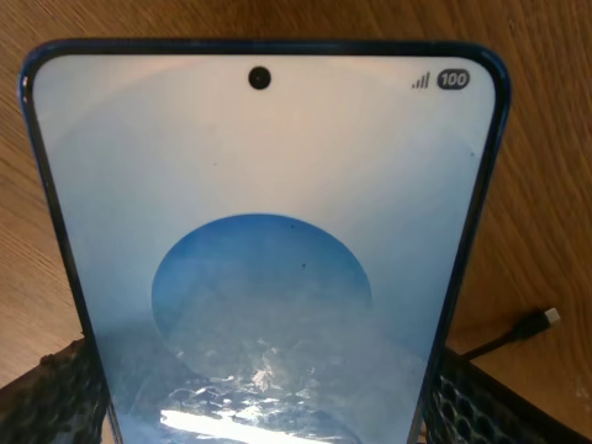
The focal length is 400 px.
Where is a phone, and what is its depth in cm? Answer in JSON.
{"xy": [264, 168], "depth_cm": 6.5}
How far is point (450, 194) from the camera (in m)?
0.07
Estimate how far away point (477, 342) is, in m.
0.25
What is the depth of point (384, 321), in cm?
8.0
